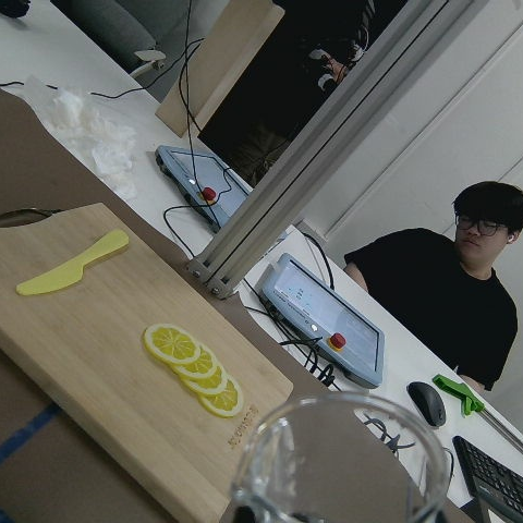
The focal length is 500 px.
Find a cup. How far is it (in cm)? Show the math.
Location: (333, 457)
Edges: (241, 457), (445, 457)
Size in the image = 445 - 241 = 204 px
Actual size ≈ 8.7 cm
Distance from the camera = focal length · actual size / size in the image = 500 · 8.7 / 204 = 21.3 cm
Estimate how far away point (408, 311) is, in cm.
152.6
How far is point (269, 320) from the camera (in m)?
0.919
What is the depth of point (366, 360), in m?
1.001
